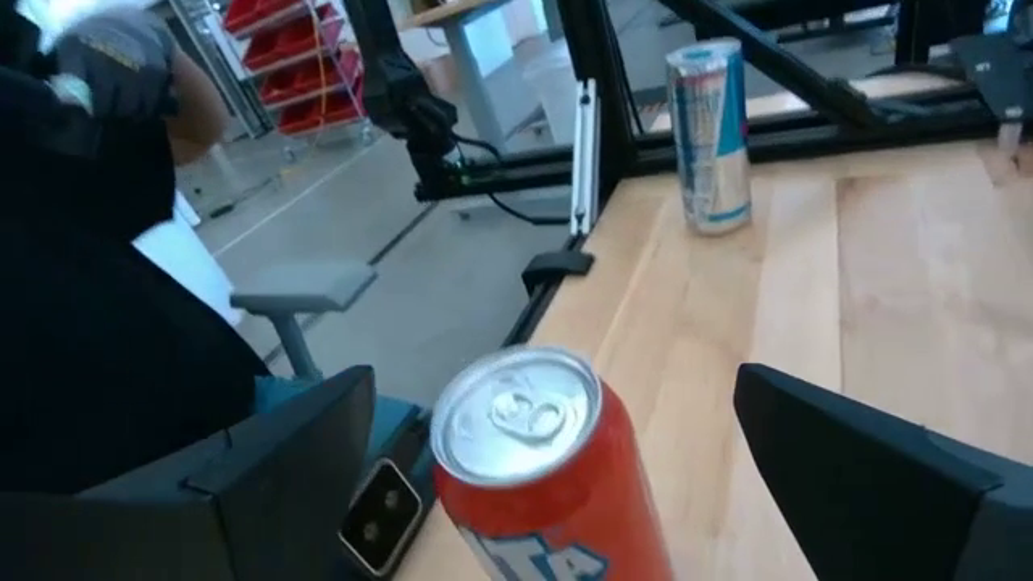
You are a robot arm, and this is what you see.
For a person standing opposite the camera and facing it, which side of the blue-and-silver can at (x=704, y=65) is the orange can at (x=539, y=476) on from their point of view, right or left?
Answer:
right
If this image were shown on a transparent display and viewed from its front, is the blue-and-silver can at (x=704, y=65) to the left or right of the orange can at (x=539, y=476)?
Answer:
right
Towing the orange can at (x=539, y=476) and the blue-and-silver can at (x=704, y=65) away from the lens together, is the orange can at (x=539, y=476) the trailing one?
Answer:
yes
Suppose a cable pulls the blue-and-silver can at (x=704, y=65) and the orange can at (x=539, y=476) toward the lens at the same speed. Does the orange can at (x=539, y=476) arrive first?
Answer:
yes
